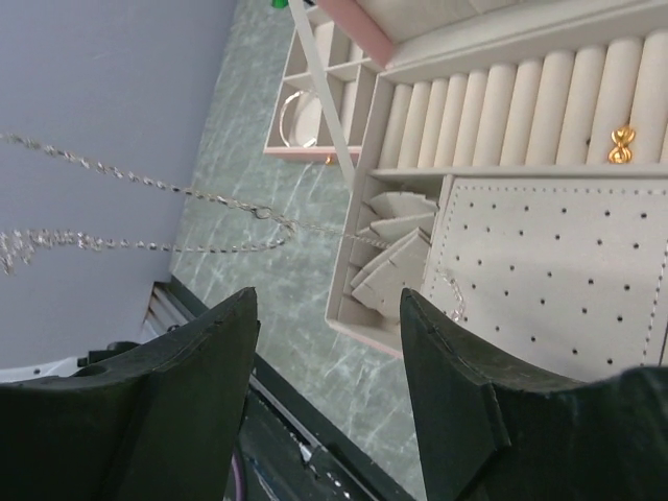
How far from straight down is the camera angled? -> 50 degrees
